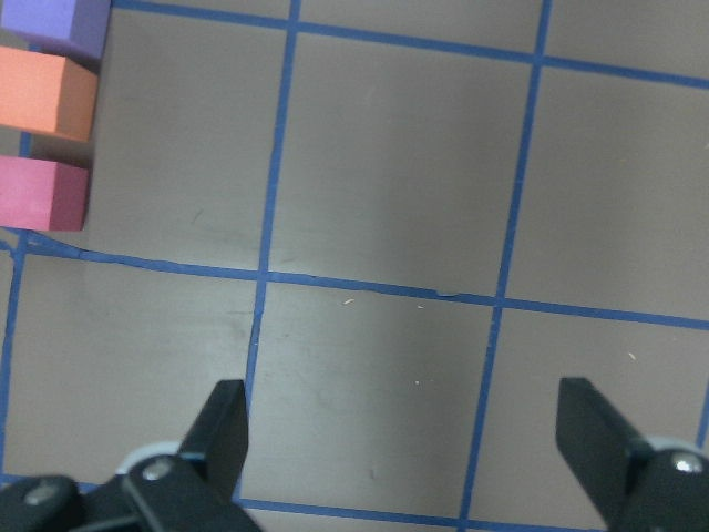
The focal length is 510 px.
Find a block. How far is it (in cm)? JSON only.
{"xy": [48, 93], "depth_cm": 45.5}
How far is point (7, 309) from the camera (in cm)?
50.2
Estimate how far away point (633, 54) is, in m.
0.52
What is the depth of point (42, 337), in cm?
50.4
